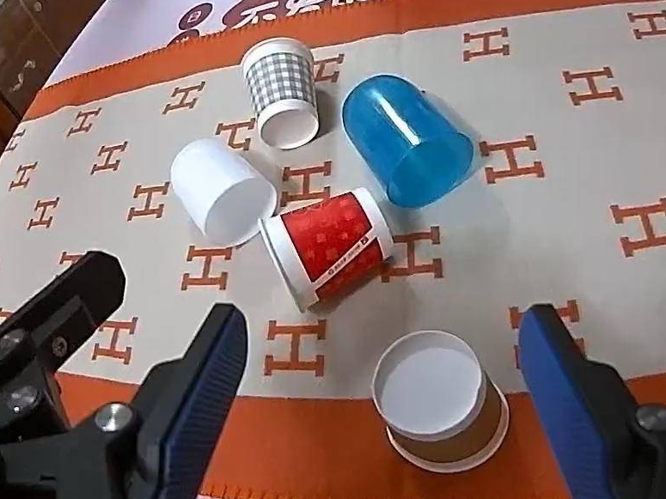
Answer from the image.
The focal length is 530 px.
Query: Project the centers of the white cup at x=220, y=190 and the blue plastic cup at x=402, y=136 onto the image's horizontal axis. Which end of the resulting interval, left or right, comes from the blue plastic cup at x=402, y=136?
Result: right
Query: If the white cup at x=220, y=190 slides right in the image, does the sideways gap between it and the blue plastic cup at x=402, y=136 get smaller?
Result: yes
